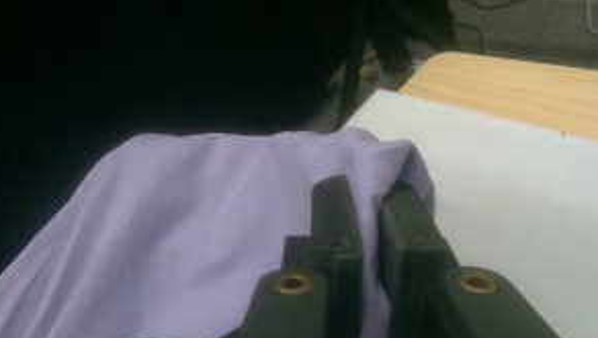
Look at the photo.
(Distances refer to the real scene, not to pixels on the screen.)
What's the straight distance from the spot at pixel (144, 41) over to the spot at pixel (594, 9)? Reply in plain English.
Roughly 4.5 feet.

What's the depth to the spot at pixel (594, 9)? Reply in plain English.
I'd estimate 4.6 feet.

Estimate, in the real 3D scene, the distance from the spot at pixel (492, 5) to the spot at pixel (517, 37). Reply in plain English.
Just about 0.8 feet.

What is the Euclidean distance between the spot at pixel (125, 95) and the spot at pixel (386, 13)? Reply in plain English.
Roughly 2.8 feet.

